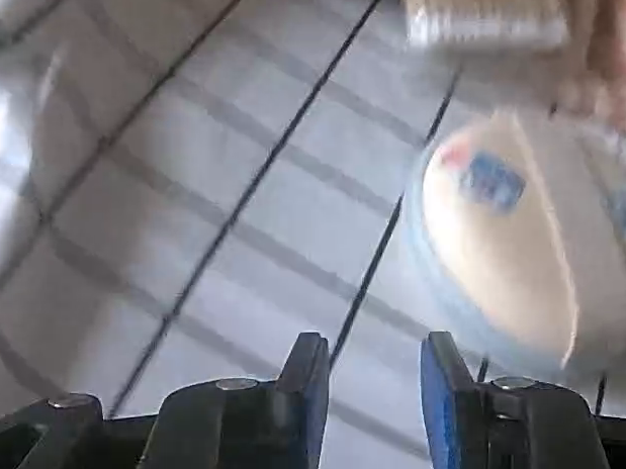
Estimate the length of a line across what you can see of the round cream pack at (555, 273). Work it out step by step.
Real span ≈ 9.2 cm
Edges: (453, 134), (617, 357)
Span in pixels = √((617 - 453)² + (357 - 134)²) = 277 px
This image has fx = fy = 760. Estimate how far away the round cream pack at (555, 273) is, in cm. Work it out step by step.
Depth = focal length · real span / span in pixels = 760 · 9.2 / 277 = 25.2 cm
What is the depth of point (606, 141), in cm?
34.5
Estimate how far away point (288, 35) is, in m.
0.297
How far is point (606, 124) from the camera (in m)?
0.346
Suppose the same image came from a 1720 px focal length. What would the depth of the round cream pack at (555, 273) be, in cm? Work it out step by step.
Depth = focal length · real span / span in pixels = 1720 · 9.2 / 277 = 57.1 cm
